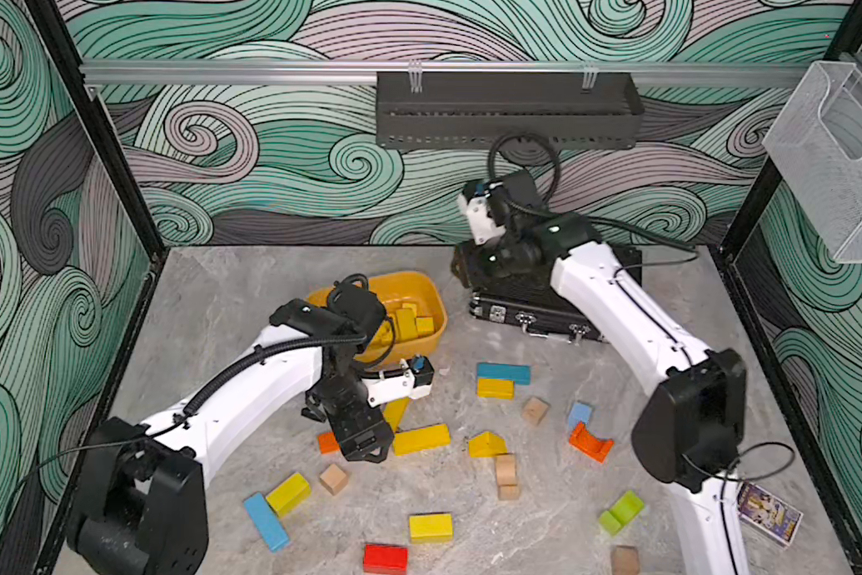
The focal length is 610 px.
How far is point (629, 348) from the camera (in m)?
0.612
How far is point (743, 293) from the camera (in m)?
1.230
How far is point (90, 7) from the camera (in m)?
0.912
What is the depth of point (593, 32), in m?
0.941
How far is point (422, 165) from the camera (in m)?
1.132
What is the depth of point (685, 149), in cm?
110.7
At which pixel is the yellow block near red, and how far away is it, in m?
(427, 528), 0.855 m
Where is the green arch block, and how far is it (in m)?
(629, 506), 0.869 m
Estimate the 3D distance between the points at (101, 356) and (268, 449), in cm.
37.6
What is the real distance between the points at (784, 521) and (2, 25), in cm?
129.3
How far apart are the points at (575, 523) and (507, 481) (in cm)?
11.3
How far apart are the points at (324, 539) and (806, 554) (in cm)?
67.6
